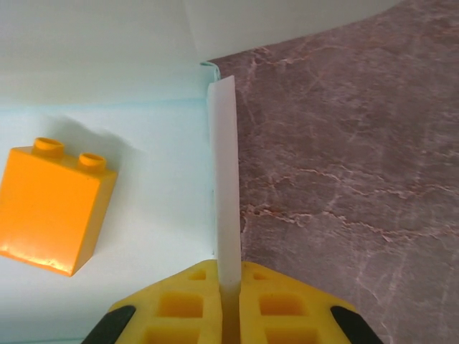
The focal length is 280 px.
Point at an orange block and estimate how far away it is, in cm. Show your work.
Position in the image: (56, 193)
Edge pixels: (31, 264), (66, 155)
Apparent span = √((66 - 31)² + (264 - 155)²) = 114 px
Actual span ≈ 4.0 cm
Distance = focal length · actual span / apparent span = 280 · 4.0 / 114 = 9.8 cm
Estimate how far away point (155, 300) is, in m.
0.067
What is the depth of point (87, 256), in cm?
10.9
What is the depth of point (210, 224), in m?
0.115
